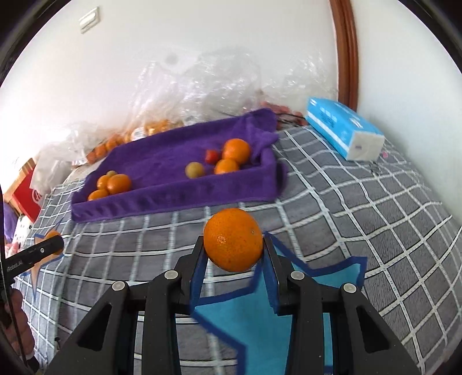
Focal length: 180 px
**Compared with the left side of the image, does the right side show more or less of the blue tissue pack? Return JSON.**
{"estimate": "more"}

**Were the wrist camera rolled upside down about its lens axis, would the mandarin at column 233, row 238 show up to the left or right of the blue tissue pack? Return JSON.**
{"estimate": "right"}

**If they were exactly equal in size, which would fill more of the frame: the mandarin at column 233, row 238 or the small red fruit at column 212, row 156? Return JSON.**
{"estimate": "the mandarin"}

